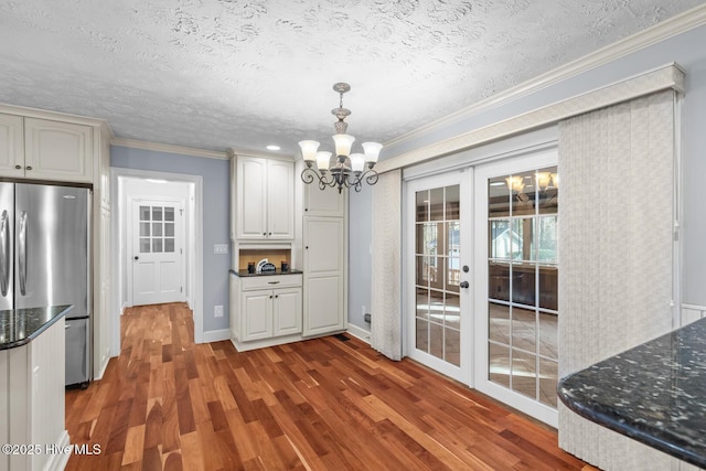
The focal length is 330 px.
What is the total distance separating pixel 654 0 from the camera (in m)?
1.53

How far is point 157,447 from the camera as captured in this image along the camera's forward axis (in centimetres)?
212

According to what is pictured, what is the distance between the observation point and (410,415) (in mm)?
2494

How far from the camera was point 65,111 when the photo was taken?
2.88 m

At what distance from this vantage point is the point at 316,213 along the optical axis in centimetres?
432

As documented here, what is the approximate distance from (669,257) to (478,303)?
1392 millimetres

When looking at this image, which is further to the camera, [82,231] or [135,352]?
[135,352]

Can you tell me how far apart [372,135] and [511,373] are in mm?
2513

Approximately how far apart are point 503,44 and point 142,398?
3.62m

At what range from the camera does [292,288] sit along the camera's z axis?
4.20 meters

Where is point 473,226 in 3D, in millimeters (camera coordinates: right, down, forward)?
(1057, -77, 2928)

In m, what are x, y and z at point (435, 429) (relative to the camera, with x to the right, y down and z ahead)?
(0.57, 1.34, 2.31)

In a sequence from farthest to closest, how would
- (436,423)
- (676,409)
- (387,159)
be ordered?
(387,159) → (436,423) → (676,409)

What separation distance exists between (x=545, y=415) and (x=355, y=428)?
4.42 ft

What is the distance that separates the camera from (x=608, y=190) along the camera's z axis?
6.27 ft

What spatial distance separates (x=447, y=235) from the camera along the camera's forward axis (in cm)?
319

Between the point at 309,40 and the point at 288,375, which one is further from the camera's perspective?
the point at 288,375

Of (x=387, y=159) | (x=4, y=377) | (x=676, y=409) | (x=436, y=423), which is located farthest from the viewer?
(x=387, y=159)

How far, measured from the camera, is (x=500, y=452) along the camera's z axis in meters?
2.06

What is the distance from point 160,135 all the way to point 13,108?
1092 mm

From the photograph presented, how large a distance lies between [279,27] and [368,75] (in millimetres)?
687

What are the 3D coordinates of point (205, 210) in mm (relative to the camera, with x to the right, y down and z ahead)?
(-1841, -317, 4184)

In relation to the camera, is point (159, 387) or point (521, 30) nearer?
point (521, 30)
